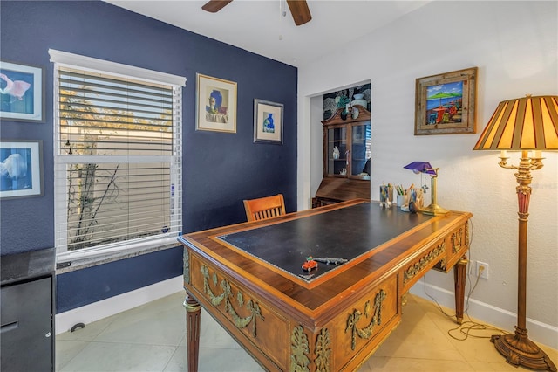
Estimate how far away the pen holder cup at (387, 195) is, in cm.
217.0
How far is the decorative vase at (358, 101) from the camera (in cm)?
330.9
